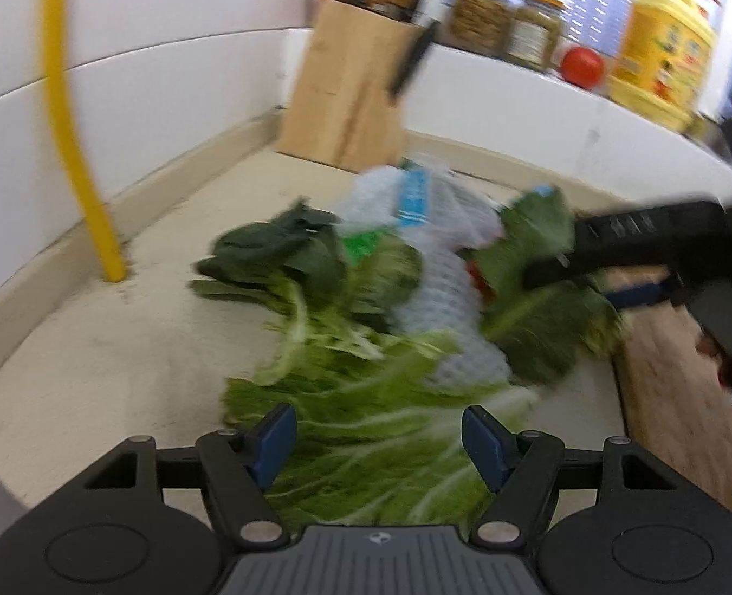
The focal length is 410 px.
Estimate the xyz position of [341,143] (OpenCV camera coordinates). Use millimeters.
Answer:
(-31, -193, 484)

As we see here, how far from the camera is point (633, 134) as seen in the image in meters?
0.452

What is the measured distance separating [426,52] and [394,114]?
0.092 metres

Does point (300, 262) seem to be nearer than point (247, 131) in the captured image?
Yes

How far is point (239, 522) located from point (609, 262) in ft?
0.701

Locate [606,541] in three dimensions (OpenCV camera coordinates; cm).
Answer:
(3.9, 4.0, 4.9)

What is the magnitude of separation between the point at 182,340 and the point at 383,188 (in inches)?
8.03

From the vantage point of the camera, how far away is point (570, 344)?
0.858 ft

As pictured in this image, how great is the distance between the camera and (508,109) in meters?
0.497

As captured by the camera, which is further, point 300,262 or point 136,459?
point 300,262

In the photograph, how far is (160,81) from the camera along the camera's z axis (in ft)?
1.053

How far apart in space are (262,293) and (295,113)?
314 mm

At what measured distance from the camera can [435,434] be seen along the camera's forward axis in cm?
19.9

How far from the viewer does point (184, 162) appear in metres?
0.400

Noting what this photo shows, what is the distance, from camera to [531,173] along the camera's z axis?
530mm

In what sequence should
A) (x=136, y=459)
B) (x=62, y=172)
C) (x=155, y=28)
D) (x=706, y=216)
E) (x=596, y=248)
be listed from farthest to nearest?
1. (x=155, y=28)
2. (x=62, y=172)
3. (x=596, y=248)
4. (x=706, y=216)
5. (x=136, y=459)

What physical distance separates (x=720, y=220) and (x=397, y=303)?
19.6 centimetres

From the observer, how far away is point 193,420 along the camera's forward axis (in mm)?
216

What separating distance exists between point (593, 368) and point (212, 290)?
30.9 cm

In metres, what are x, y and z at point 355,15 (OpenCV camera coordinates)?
(-0.015, -0.322, 0.383)

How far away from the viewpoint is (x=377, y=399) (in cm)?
21.1

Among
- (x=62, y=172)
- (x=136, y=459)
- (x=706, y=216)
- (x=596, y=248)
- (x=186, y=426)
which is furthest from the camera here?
(x=62, y=172)

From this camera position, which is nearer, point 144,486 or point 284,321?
point 144,486
